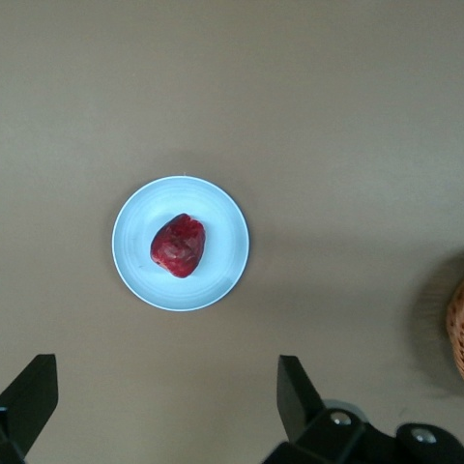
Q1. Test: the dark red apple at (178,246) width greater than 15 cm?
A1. no

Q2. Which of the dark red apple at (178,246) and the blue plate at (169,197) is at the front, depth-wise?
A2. dark red apple

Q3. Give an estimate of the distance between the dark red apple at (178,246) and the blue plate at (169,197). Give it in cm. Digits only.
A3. 11.5

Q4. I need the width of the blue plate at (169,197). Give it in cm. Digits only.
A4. 19.9

